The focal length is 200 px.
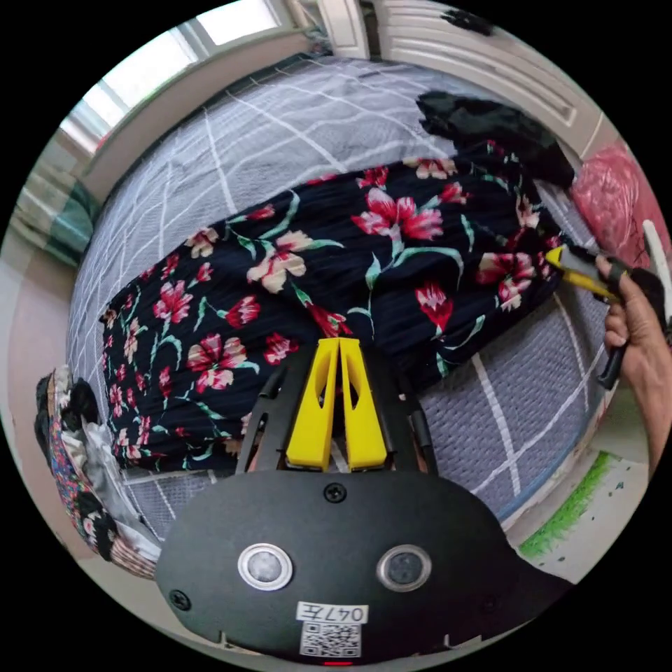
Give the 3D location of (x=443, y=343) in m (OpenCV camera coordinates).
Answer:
(0.100, 0.001, 0.174)

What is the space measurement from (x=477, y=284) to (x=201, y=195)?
0.51 metres

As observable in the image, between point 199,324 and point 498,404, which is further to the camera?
point 199,324

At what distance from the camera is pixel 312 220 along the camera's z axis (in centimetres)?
21.2

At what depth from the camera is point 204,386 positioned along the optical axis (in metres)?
0.20

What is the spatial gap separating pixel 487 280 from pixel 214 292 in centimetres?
32.4

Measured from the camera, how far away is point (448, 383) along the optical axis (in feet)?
0.60

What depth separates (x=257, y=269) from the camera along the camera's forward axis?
21.1 cm

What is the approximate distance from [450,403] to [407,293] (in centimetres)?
12.1

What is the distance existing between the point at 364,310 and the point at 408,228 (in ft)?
0.35

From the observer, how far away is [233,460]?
196mm

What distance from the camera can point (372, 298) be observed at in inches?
7.57

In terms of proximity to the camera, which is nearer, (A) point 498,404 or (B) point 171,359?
(A) point 498,404

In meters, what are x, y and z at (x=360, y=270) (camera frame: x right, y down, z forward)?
(0.022, -0.073, 0.193)

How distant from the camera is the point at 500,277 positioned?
165 millimetres

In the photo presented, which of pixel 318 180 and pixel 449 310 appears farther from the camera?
pixel 318 180

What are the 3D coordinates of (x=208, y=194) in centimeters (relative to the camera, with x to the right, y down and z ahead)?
(-26.5, -29.6, 27.6)

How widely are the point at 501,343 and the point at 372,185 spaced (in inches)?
9.92

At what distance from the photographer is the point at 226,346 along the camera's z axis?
20.5cm

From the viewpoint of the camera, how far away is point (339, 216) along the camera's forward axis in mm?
208

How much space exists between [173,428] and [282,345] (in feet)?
0.64
